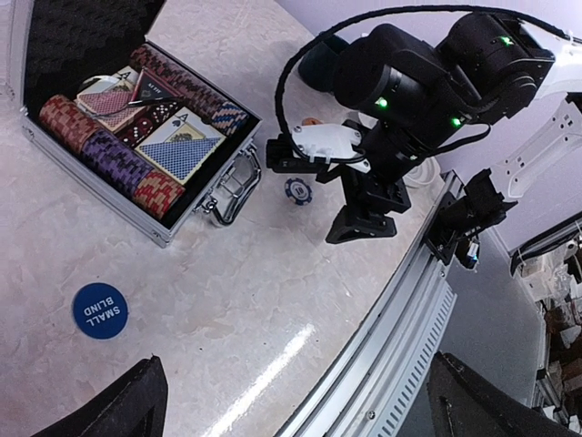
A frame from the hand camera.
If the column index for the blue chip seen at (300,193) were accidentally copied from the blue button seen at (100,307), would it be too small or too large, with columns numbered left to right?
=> too small
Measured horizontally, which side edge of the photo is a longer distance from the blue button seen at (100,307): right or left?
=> right
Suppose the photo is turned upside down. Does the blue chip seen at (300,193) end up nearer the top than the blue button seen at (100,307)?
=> no
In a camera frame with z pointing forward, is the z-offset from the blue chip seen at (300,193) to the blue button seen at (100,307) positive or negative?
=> negative
